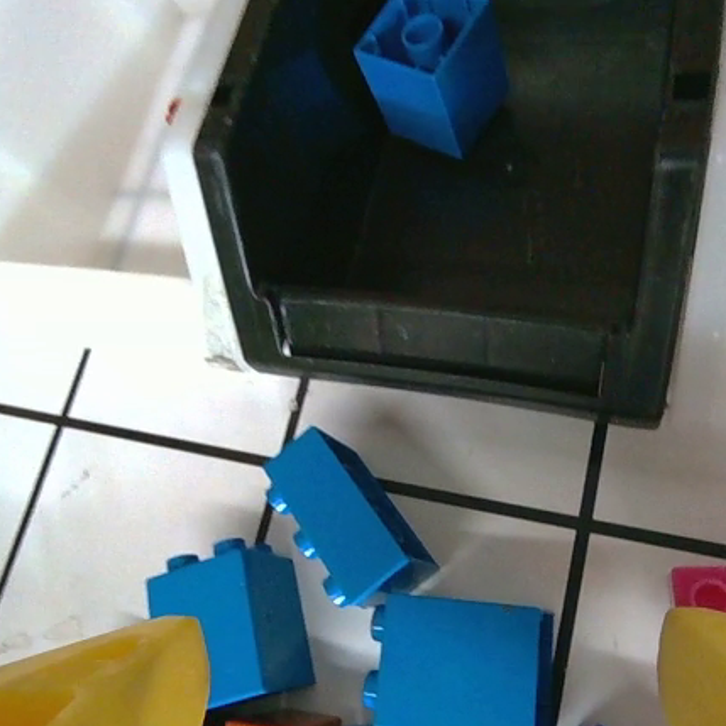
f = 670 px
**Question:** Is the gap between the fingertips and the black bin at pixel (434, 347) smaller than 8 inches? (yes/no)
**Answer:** Yes

